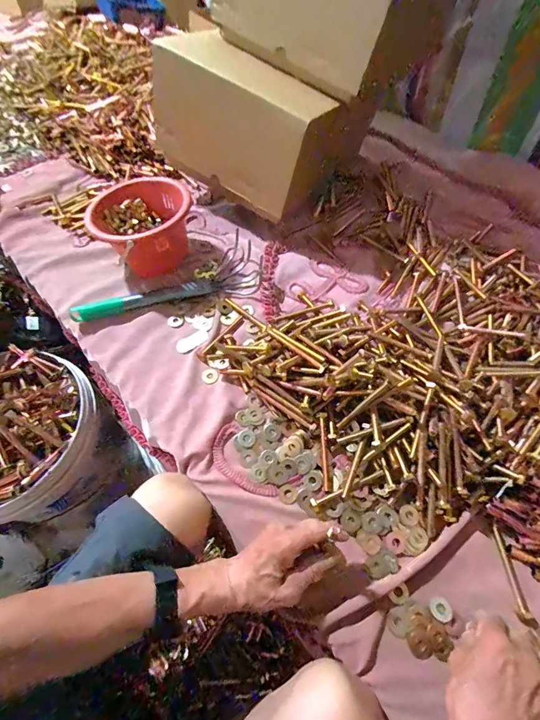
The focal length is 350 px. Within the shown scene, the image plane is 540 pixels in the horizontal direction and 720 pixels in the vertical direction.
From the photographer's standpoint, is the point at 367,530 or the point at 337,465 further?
the point at 337,465

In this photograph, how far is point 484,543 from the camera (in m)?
0.436

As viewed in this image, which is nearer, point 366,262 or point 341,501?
point 341,501

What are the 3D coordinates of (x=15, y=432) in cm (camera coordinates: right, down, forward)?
(-43.0, 12.3, 59.1)

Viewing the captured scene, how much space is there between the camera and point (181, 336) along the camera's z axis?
59.7 centimetres

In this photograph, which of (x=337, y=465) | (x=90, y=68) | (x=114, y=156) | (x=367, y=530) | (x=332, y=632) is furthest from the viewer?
(x=90, y=68)

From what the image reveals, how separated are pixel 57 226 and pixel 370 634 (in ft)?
2.818

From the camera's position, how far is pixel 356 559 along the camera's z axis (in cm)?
43.6

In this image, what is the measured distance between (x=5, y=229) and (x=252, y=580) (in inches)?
32.09

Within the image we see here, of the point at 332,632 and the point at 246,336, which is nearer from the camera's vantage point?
the point at 332,632

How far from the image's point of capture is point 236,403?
52.9 centimetres

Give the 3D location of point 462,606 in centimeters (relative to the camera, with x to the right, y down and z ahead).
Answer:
(22.8, 29.1, 41.4)

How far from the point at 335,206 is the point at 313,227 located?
68 mm

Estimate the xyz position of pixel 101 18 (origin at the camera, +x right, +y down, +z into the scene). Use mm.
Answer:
(-563, -1139, 1169)

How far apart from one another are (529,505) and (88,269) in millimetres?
786

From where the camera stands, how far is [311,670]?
37.1 cm

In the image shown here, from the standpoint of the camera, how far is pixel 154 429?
519 mm

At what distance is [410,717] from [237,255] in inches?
27.01

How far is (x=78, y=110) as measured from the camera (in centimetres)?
87.2

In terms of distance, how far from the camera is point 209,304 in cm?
62.2

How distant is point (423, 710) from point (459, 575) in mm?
139

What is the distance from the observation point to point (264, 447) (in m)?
0.500

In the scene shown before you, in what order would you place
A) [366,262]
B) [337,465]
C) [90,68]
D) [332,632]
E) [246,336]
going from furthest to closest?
[90,68]
[366,262]
[246,336]
[337,465]
[332,632]
